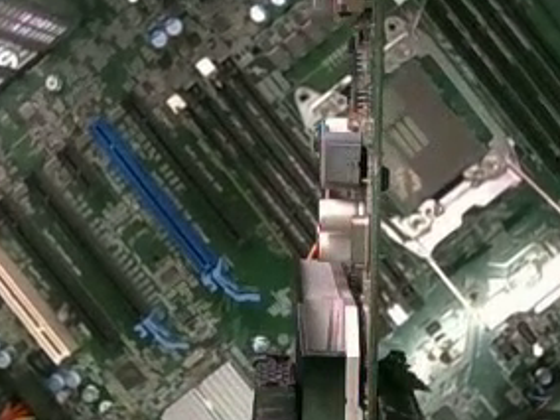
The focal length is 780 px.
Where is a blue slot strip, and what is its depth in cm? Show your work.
Pixel: (211, 269)
Opposite edges: (90, 124), (242, 302)
Size in pixels = √((242 − 90)² + (302 − 124)²) = 234 px
Physical size ≈ 11.3 cm
Distance from the camera = focal length × physical size ÷ size in pixels = 780 × 11.3 ÷ 234 = 37.7 cm
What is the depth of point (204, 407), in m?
0.38
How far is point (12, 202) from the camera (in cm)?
38.5
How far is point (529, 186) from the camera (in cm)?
37.8
